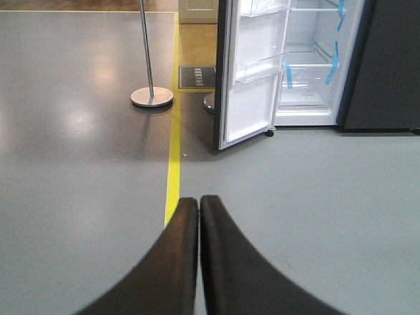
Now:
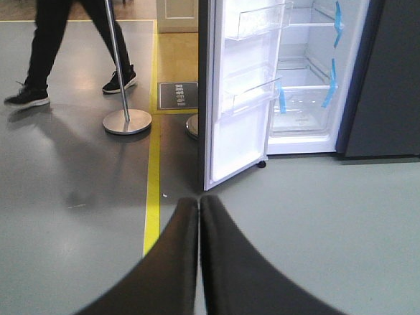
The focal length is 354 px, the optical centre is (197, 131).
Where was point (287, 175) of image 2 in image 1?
[292, 142]
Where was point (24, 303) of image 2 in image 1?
[71, 225]
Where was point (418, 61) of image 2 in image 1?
[410, 42]
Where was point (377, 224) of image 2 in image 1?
[367, 181]
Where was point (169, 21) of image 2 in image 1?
[189, 12]
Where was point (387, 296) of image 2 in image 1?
[369, 232]
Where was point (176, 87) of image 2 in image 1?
[196, 70]
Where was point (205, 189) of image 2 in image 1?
[220, 148]
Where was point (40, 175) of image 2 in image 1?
[78, 136]
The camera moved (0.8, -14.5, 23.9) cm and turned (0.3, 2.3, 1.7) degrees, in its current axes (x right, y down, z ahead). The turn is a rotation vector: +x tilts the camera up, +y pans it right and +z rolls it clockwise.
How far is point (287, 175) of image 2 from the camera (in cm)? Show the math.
Match in image 1: (292, 142)
Lens distortion: small
Without the rotation = (292, 142) rotated by (-0.3, -2.3, -1.7) degrees = (277, 141)
Disparity in y = 141 − 175 = -34 px
Pixels from centre = 141 − 131 = 10 px
Depth = (focal length × move down − pixels from centre × move ahead) ÷ disparity = (354 × (-14.5) − 10 × 23.9) ÷ (-34) = (-5133 − 239) ÷ (-34) = -5372 ÷ (-34) = 158.0 cm
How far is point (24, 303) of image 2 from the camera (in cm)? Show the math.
Match in image 1: (71, 225)
Lens distortion: small
Without the rotation = (71, 225) rotated by (-0.3, -2.3, -1.7) degrees = (57, 232)
Disparity in y = 232 − 303 = -71 px
Pixels from centre = 232 − 131 = 101 px
Depth = (focal length × move down − pixels from centre × move ahead) ÷ disparity = (354 × (-14.5) − 101 × 23.9) ÷ (-71) = (-5133 − 2413.9) ÷ (-71) = -7546.9 ÷ (-71) = 106.3 cm
